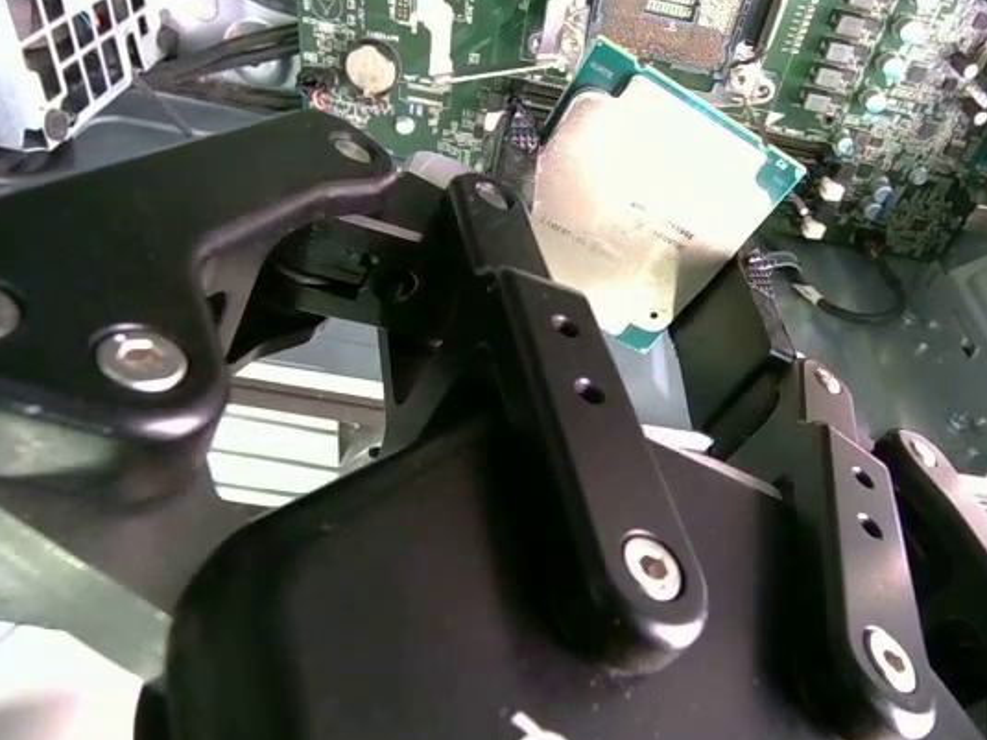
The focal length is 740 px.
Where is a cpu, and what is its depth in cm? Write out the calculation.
Pixel: (655, 207)
Endpoints: (542, 140), (723, 261)
Span in the image = √((723 - 542)² + (261 - 140)²) = 218 px
Real span ≈ 4.5 cm
Depth = focal length · real span / span in the image = 740 · 4.5 / 218 = 15.3 cm
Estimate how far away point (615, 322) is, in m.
0.163
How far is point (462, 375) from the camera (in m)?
0.098
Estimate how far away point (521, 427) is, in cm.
8.1
